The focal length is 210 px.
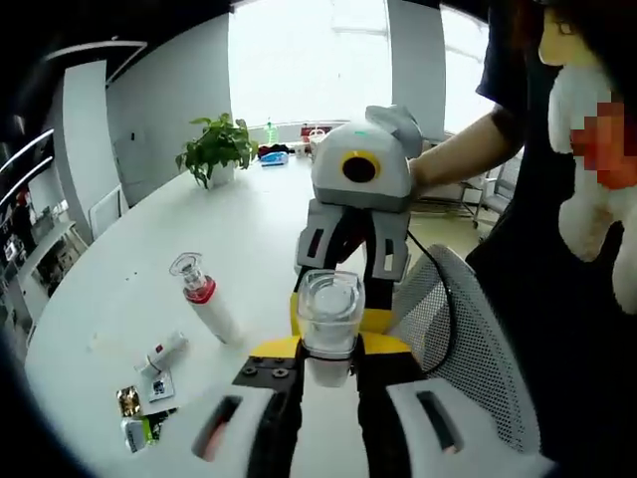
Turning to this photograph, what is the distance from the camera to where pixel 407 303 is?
0.281 metres

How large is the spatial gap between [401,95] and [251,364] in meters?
2.473

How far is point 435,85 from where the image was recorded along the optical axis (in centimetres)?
160.8

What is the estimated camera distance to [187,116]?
6.204ft

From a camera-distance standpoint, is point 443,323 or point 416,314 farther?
point 416,314

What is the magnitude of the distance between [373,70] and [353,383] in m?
2.526

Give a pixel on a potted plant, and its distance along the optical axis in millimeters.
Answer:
[217, 147], 737 millimeters

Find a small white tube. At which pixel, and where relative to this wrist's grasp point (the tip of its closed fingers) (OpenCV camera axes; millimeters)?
[164, 349], offset (-250, 126, 105)

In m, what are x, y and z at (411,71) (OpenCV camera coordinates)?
(0.959, -1.796, 1.562)

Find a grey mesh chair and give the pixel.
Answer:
[463,339]

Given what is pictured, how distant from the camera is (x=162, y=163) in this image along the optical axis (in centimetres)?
219.6

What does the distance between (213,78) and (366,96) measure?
1.801 m

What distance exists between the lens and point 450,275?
217mm

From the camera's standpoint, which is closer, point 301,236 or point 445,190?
point 301,236

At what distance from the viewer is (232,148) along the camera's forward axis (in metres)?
0.763

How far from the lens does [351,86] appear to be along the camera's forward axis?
1.815 m

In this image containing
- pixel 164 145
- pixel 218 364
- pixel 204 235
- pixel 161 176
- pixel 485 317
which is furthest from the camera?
pixel 161 176

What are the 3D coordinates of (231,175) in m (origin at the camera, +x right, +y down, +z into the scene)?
(-0.432, -0.298, 0.901)

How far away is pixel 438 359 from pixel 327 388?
0.487 ft

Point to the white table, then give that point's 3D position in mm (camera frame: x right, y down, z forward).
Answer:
(249, 230), at (-202, -22, 558)

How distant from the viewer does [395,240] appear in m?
0.157
